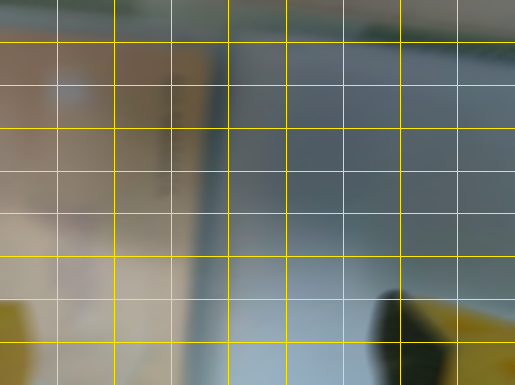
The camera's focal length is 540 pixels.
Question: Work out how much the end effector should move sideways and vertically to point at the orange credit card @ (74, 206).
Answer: left: 2.9 cm, up: 0.4 cm

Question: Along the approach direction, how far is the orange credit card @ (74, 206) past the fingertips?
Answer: 3.0 cm

